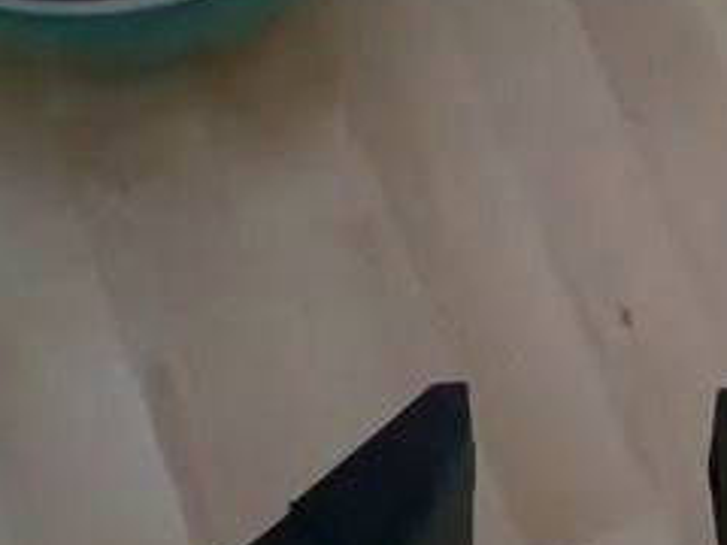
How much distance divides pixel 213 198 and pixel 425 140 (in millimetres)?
71

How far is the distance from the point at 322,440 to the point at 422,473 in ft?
0.716

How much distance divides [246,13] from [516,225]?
109 millimetres

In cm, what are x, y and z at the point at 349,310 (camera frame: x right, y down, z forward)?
(-0.3, 1.2, 30.9)

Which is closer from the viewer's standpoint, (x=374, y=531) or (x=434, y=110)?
(x=374, y=531)

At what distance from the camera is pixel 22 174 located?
313mm

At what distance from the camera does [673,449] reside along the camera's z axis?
0.997ft

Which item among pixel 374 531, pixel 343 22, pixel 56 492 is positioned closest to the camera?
pixel 374 531

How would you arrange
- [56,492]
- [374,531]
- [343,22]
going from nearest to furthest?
[374,531] < [56,492] < [343,22]

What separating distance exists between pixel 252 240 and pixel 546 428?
109 mm

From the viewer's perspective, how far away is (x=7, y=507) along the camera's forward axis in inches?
11.33

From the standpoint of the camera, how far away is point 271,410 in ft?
0.982

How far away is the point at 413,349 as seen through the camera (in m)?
0.307

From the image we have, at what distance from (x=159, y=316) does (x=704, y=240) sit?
179 millimetres

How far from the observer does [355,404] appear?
0.301m

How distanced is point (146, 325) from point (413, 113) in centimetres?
10.9

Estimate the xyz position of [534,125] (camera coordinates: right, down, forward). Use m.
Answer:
(0.059, -0.050, 0.329)

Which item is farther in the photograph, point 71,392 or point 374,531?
point 71,392

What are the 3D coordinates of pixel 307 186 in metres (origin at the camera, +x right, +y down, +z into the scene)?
(-0.017, -0.028, 0.318)

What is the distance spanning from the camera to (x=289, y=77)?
327 millimetres

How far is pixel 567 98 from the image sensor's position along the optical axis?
33.2 cm

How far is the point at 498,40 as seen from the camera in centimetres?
33.6
